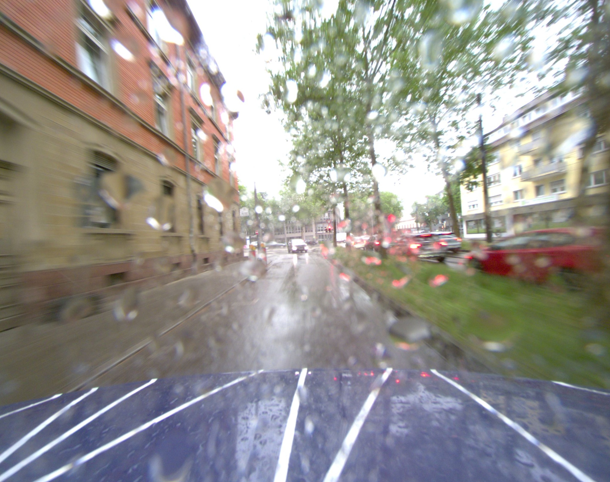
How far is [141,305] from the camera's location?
6719mm

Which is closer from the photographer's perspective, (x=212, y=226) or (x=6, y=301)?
(x=6, y=301)

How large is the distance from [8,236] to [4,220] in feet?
0.94

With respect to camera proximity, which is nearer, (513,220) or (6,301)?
(6,301)

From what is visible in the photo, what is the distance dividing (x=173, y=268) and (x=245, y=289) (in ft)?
9.61

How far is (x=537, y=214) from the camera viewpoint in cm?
3247

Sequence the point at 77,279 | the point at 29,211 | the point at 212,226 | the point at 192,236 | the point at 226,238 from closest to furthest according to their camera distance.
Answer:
the point at 29,211
the point at 77,279
the point at 192,236
the point at 212,226
the point at 226,238

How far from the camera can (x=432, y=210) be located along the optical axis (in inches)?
3072

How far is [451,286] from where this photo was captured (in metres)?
5.70

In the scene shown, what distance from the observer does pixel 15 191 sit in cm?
462

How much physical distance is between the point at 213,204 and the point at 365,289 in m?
10.6

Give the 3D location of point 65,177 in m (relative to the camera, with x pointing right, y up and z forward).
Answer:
(-5.24, 1.37, 5.48)

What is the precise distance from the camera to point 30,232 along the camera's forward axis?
185 inches

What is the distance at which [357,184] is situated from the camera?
25050 mm

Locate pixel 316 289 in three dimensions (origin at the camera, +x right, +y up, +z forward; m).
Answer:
(0.37, -1.64, 8.43)

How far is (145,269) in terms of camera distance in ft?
25.9

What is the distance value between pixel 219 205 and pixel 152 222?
7.27 metres

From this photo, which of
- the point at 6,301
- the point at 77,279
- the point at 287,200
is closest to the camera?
the point at 6,301

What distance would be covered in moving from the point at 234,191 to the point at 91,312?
588 inches

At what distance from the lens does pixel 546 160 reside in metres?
25.4

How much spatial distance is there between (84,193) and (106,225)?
2379mm

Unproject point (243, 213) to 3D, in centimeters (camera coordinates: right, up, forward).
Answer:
(-506, 224, 2044)

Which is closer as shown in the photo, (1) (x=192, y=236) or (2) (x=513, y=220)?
(1) (x=192, y=236)
